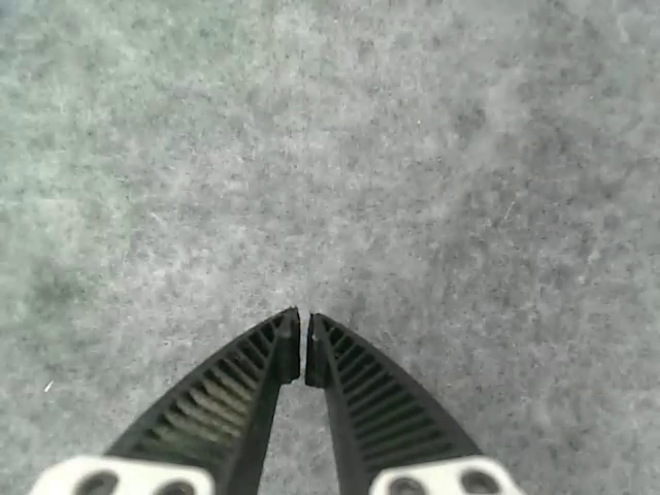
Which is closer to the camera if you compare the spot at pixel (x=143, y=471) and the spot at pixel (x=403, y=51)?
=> spot at pixel (x=143, y=471)
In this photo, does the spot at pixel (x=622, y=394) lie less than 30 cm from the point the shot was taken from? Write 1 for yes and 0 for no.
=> 1
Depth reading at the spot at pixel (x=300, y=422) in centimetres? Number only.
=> 13.7
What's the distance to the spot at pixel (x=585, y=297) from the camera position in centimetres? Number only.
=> 14.1
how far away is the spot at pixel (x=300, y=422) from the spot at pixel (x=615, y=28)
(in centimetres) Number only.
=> 15.9
